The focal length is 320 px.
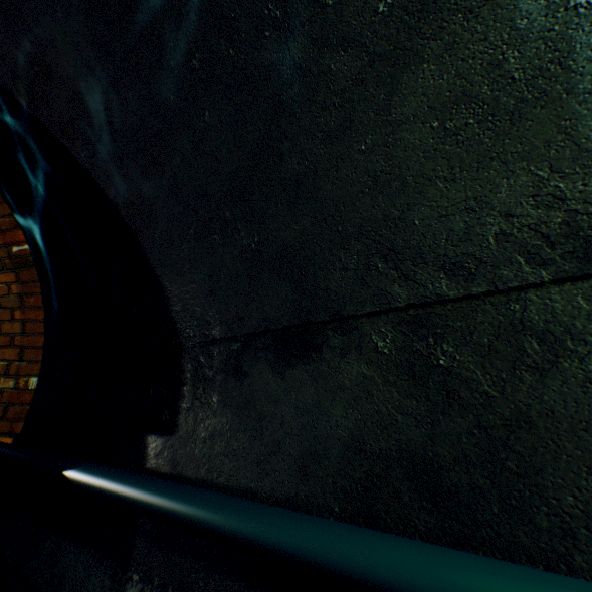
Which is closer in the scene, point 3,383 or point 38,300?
point 3,383

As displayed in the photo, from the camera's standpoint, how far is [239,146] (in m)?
1.38

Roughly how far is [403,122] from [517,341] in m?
0.71

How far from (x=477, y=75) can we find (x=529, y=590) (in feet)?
3.79

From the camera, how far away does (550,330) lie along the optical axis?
2.44ft

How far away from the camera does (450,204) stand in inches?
36.5

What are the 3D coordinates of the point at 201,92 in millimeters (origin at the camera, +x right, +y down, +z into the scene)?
(-423, -906, 1427)

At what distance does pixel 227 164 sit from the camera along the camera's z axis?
1.43 m

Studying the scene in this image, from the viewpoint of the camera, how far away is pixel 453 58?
36.4 inches

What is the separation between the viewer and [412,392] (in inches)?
34.5

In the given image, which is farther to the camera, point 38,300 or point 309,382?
point 38,300

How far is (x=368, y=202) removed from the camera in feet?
3.52

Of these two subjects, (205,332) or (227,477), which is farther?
(205,332)

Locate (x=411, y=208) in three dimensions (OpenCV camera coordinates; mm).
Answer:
(351, -266, 992)

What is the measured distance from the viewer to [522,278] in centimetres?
80

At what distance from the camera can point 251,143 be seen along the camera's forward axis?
134 centimetres

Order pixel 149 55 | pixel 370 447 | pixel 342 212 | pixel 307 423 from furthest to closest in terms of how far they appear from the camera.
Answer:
pixel 149 55 → pixel 342 212 → pixel 307 423 → pixel 370 447

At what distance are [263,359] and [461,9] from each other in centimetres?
123

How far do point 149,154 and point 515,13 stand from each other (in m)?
1.59

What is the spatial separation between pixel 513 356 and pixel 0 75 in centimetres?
304

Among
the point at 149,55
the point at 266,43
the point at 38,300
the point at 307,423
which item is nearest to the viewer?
the point at 307,423

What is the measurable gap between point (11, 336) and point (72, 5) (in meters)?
2.34

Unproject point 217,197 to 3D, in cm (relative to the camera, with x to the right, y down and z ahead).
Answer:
(-36, -46, 148)
